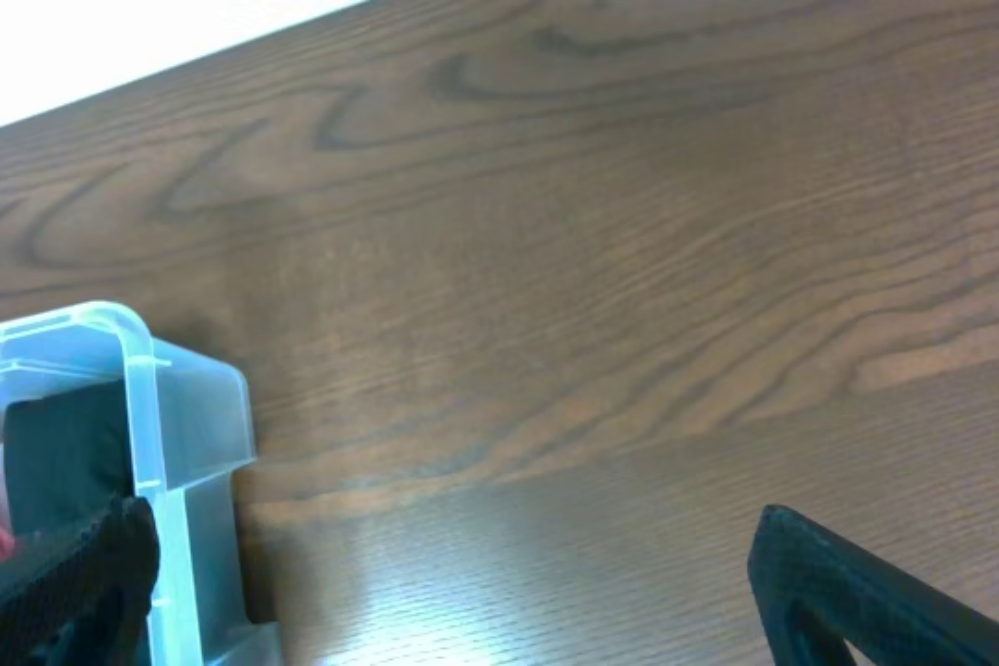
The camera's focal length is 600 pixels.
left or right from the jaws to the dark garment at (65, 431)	left
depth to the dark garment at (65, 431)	36.2 centimetres
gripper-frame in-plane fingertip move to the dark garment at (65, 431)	23.7 centimetres to the left / 13.5 centimetres down
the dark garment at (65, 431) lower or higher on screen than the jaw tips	higher
